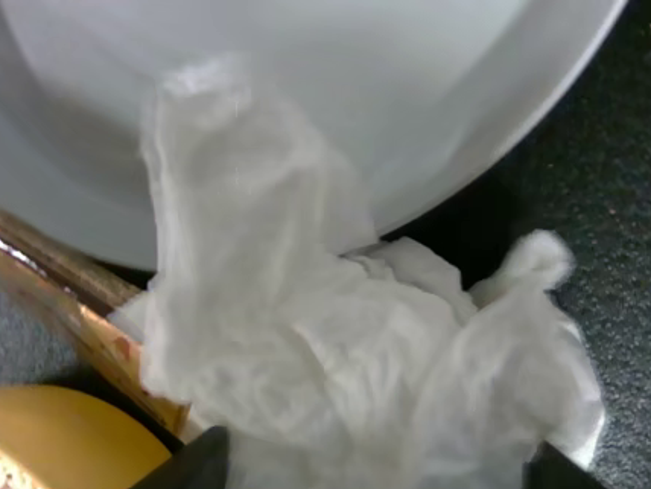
- my fingertips and the yellow bowl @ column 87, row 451: how far apart? I need it in cm. No need to be exact. Number only.
= 6
